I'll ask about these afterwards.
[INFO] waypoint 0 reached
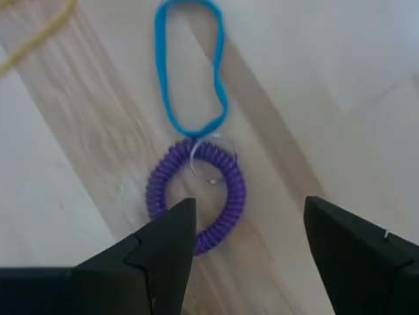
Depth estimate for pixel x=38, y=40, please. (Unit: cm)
15 centimetres

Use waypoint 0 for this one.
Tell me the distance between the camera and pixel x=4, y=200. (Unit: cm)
16 centimetres

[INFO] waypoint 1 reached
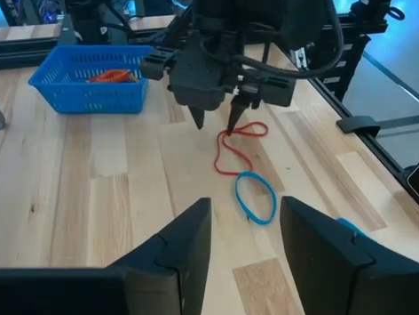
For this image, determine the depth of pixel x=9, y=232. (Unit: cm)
30 centimetres

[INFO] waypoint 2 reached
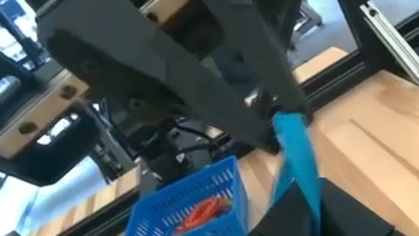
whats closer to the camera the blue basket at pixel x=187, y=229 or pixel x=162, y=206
the blue basket at pixel x=187, y=229

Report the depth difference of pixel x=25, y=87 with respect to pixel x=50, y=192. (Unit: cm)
-322 centimetres

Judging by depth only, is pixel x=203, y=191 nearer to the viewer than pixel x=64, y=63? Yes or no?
no

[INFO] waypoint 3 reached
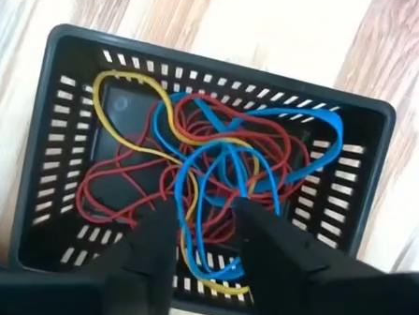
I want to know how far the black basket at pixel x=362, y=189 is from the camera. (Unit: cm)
15 centimetres

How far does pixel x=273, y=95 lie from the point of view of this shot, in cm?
15 centimetres

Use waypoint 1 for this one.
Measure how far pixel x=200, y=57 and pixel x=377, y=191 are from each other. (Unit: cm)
26 centimetres

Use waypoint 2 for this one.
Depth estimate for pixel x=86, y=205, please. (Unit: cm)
79 centimetres

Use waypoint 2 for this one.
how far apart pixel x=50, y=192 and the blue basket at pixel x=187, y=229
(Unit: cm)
318 centimetres

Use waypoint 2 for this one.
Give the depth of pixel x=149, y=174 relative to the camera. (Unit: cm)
69 centimetres

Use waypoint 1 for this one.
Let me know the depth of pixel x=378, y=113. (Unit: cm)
185 centimetres

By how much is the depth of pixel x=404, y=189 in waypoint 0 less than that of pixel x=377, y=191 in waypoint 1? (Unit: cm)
20 centimetres

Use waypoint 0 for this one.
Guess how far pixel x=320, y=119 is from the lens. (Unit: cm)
14 centimetres

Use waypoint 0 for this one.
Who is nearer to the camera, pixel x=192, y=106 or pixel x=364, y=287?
pixel x=364, y=287

